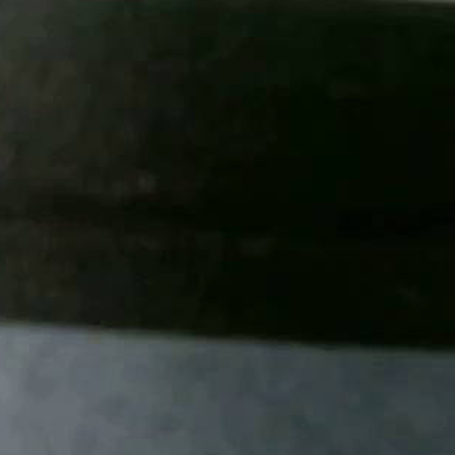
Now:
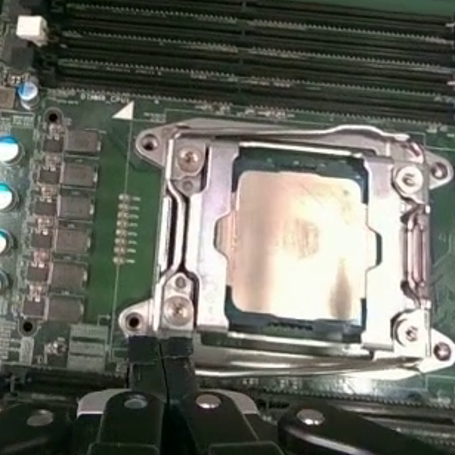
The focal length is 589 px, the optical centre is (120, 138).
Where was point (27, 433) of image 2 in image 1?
on the gripper
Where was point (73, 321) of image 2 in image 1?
out of view
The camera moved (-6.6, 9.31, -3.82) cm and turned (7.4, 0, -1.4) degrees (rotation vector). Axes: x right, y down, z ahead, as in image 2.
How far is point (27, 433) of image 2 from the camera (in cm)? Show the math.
Match in image 1: it moves with the camera, so can't triangulate
Depth by eye: about 10.1 cm
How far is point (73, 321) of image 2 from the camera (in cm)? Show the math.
Match in image 1: out of view, so can't triangulate
Depth by eye: about 17.3 cm
